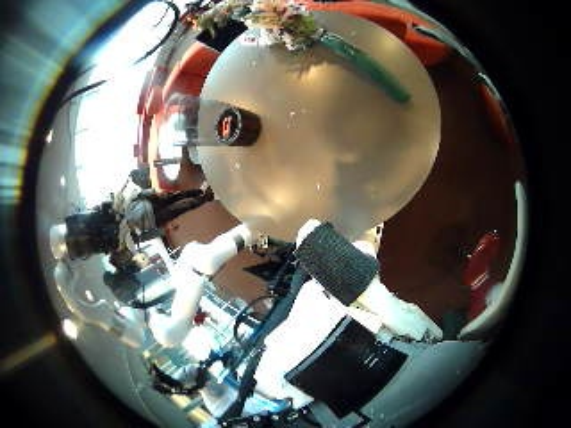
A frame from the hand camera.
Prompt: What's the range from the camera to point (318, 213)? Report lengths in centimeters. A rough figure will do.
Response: roughly 38 cm

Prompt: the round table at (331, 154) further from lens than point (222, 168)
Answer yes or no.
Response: no

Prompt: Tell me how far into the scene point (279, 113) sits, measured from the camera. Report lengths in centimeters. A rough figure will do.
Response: roughly 33 cm

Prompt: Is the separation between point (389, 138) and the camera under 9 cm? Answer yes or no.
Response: no

